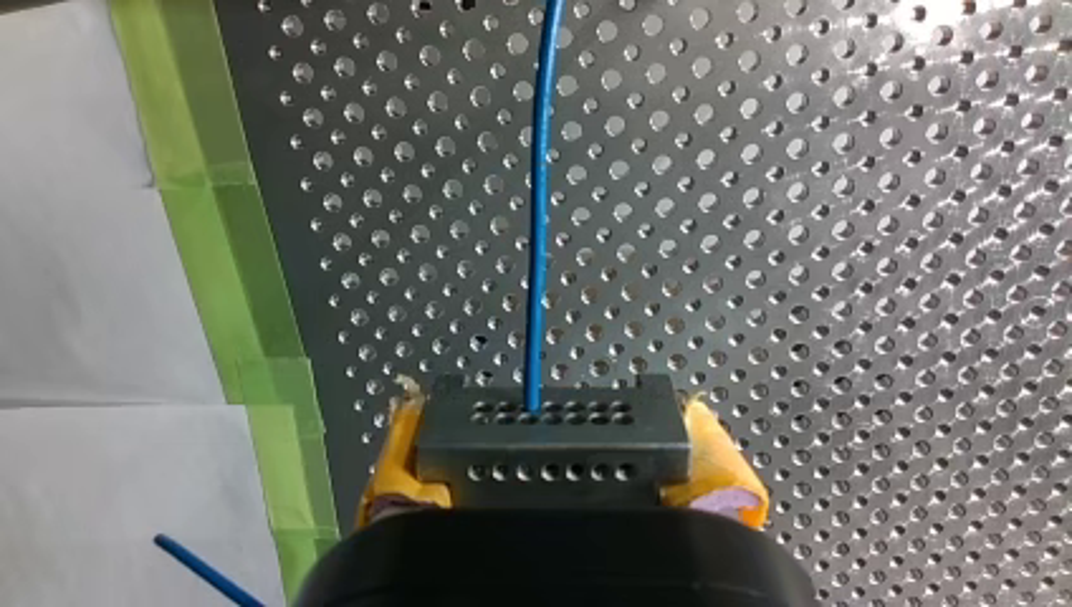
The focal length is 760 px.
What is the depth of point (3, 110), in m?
0.370
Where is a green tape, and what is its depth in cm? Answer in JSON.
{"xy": [165, 31], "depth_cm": 35.0}
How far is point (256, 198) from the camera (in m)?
0.375
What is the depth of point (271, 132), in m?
0.362
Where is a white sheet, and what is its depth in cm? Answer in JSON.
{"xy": [120, 474], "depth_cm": 44.7}
